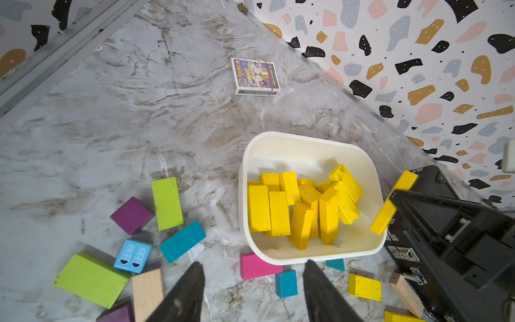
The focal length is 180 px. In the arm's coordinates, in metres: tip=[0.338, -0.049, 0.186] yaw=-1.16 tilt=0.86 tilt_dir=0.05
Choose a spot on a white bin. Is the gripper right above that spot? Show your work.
White bin: pixel (241, 195)
Going straight down, the gripper lands at: (207, 246)
Gap right in the picture ≈ 0.027 m
Gap up in the picture ≈ 0.057 m
Picture right, in the arm's axes = (cos(yaw), sin(yaw)) = (cos(-1.16), sin(-1.16)) = (0.399, -0.917)
Picture up, in the arm's axes = (-sin(yaw), cos(yaw)) = (0.917, 0.399)
Move = gap right × picture right + gap up × picture up = 0.027 × (0.399, -0.917) + 0.057 × (0.917, 0.399) = (0.063, -0.002) m
Goal = tip + move = (0.338, -0.049) + (0.063, -0.002) = (0.401, -0.051) m
Distance to move = √(0.063² + (-0.002)²) = 0.063 m
Lined up (within 0.02 m)? 0.063 ≥ 0.02, so no
